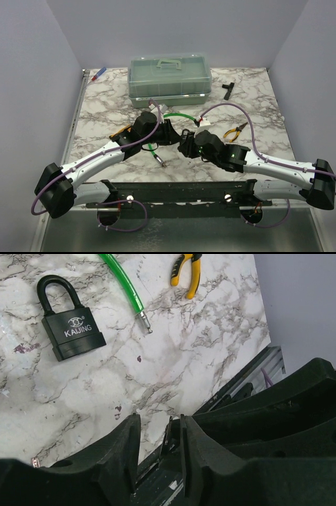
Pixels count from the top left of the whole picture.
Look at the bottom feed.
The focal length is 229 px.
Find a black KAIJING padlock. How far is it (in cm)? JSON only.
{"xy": [72, 331], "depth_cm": 24.6}
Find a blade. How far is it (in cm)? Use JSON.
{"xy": [168, 434], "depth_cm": 17.9}
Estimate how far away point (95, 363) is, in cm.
29.2
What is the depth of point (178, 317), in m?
0.396
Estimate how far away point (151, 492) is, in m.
0.363
